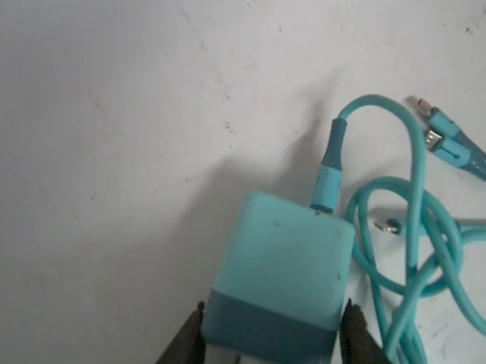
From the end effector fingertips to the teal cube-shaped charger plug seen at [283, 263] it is 27mm.
